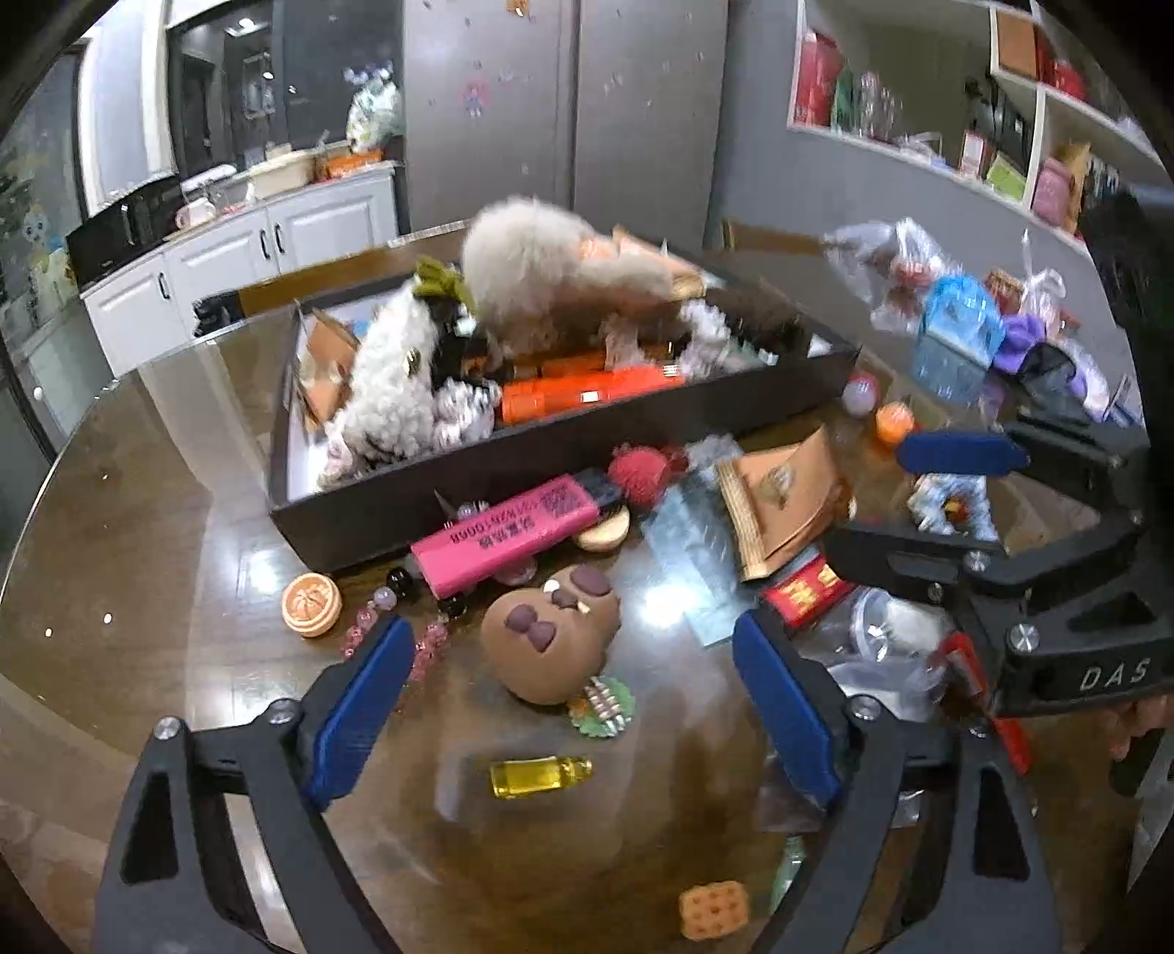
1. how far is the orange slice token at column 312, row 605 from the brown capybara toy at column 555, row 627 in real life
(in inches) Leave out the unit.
3.7
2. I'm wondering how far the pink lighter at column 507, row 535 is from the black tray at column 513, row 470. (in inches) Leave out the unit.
1.0
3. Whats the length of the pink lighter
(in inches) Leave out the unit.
2.6
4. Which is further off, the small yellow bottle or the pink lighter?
pink lighter
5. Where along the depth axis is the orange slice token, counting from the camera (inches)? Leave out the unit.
5.5
